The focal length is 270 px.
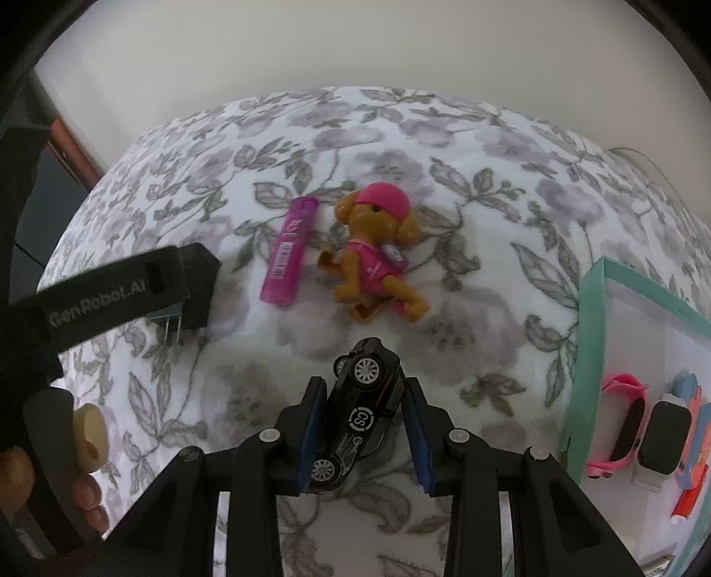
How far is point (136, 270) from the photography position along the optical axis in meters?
0.074

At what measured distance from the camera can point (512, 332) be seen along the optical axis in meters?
0.134

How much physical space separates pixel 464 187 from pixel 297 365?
0.549 feet

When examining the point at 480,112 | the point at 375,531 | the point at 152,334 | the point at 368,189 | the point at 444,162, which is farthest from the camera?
the point at 480,112

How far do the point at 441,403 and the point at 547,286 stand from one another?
0.099 meters

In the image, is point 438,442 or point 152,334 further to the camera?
point 152,334

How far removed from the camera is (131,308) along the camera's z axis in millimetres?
73

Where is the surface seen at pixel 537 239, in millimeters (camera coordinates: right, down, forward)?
(120, -50, 154)

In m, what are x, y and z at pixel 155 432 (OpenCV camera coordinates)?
(-0.141, 0.082, 0.136)

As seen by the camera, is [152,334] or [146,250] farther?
[146,250]

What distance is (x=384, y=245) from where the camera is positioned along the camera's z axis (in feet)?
0.443

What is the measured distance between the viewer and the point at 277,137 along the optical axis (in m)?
0.241

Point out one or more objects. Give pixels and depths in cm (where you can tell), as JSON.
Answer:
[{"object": "black toy car", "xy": [363, 412], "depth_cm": 9.8}, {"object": "pink watch", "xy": [630, 428]}]

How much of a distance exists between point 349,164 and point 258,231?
0.092m

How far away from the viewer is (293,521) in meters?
0.110

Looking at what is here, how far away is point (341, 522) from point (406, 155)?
25.7 cm

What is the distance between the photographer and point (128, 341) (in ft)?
0.547

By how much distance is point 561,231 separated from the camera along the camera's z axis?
15.4 cm
